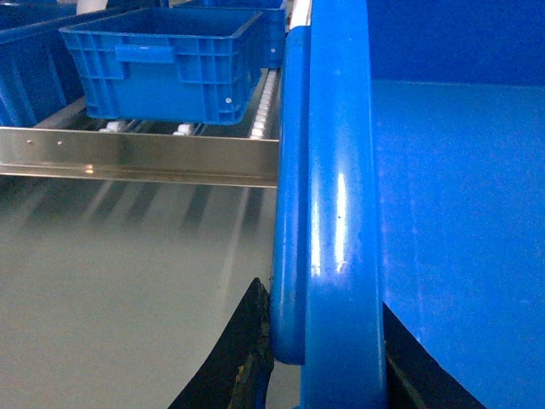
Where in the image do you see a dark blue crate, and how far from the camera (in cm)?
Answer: (21, 68), 61 centimeters
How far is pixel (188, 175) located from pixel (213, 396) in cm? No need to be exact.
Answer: ~64 centimeters
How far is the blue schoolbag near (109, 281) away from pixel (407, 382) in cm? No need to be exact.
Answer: There isn't a blue schoolbag in this view.
